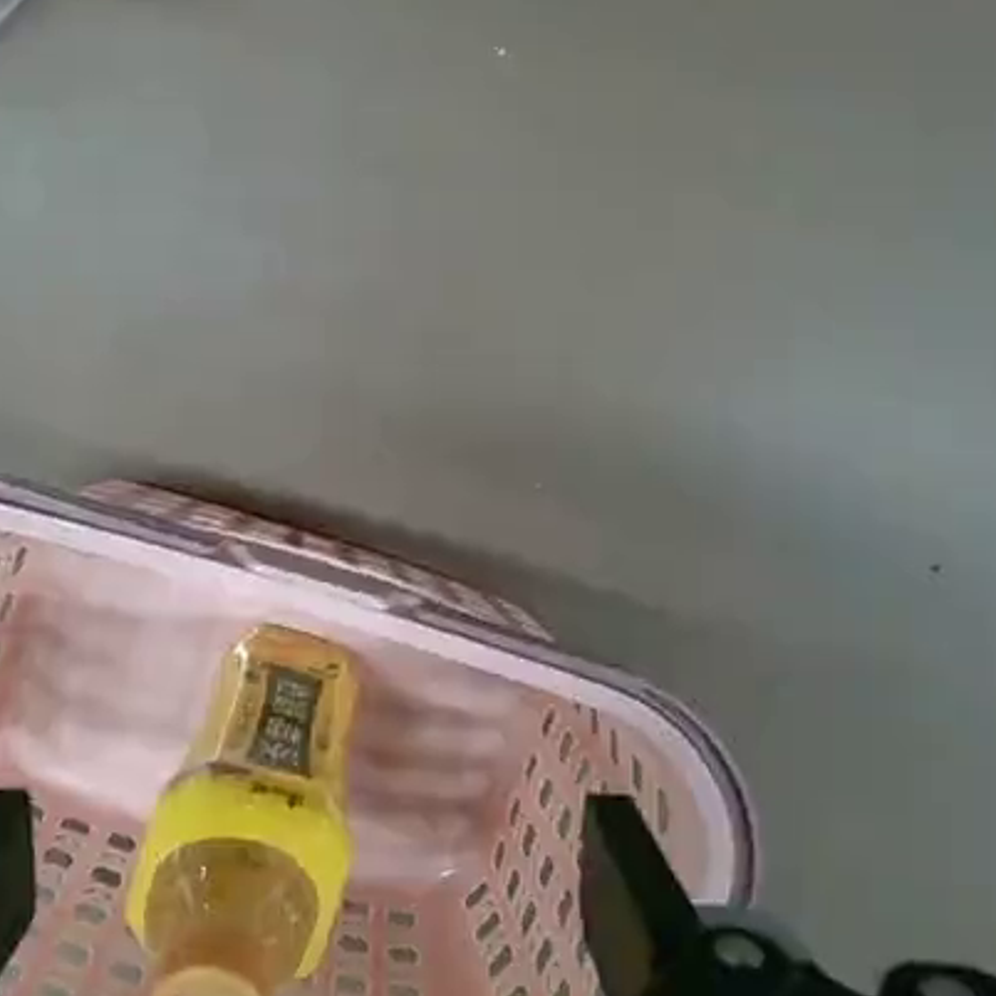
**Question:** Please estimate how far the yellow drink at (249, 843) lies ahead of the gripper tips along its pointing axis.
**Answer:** 105mm

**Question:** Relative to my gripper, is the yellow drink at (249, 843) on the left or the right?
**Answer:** Left

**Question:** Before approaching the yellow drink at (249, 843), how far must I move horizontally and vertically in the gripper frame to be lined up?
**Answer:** 26mm left, 60mm down

